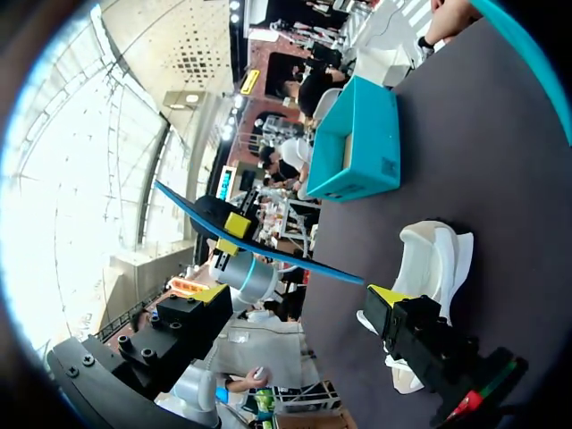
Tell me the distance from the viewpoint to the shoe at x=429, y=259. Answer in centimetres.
Approximately 22.0 centimetres.

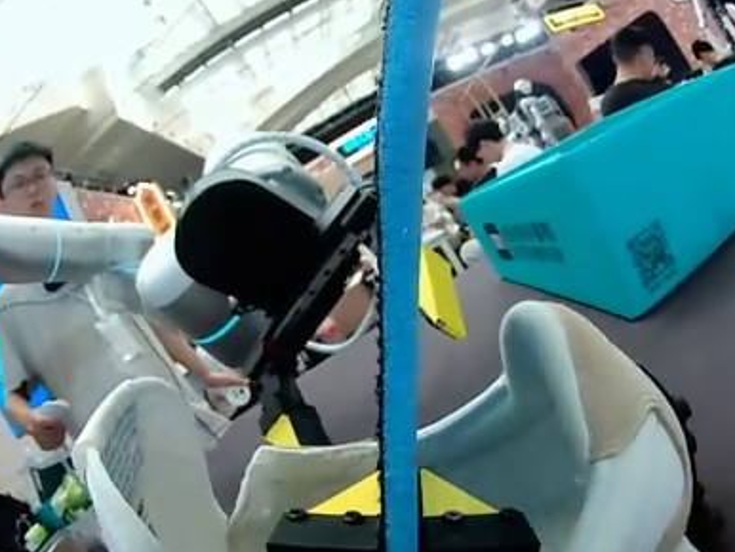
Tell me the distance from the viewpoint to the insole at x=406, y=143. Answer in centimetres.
Approximately 6.4 centimetres.

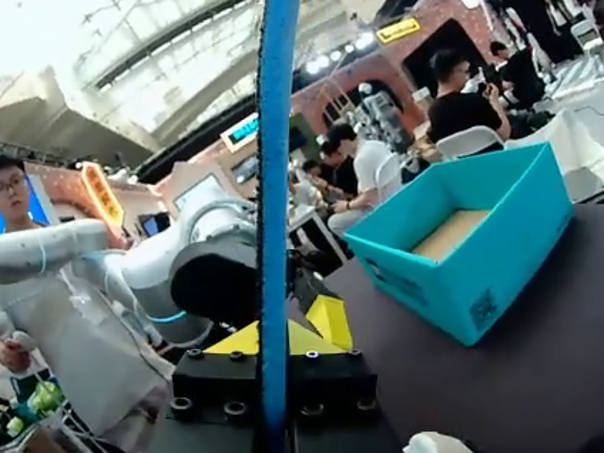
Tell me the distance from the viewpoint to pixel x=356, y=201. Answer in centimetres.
Approximately 236.1 centimetres.

